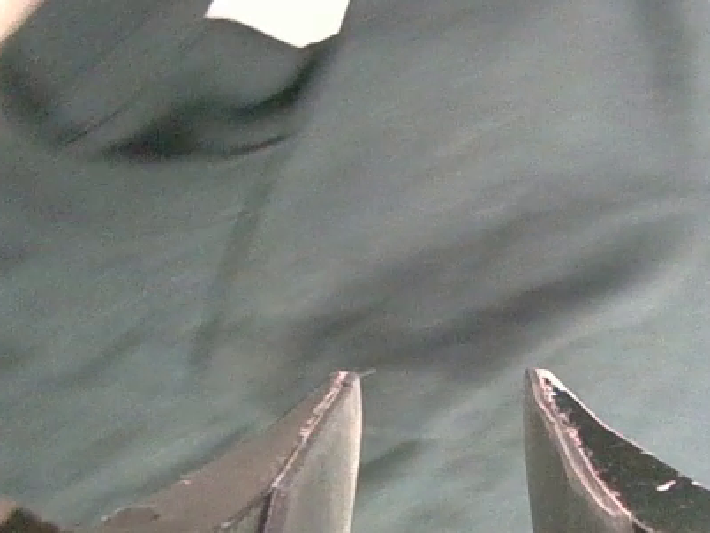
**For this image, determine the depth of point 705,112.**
0.279 meters

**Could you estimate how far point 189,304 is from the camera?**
0.219 meters

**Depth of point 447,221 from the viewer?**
0.246 meters

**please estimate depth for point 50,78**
0.188 meters

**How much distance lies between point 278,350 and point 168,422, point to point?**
0.041 meters

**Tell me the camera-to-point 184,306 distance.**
0.219 meters

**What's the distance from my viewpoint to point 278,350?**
0.236 meters

